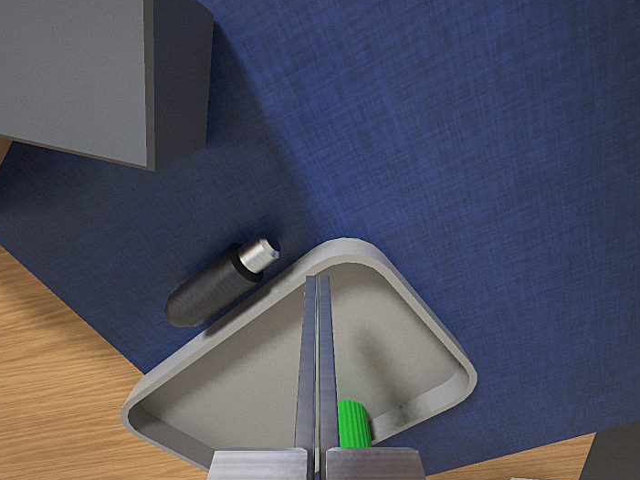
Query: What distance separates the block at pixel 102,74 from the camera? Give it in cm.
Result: 5.9
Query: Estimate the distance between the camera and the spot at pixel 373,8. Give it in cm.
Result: 8.6
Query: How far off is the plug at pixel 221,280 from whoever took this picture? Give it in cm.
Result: 10.7
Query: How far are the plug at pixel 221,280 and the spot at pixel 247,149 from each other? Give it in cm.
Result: 4.9
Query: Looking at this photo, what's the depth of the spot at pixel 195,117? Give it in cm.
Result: 8.7
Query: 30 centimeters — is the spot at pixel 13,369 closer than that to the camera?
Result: Yes
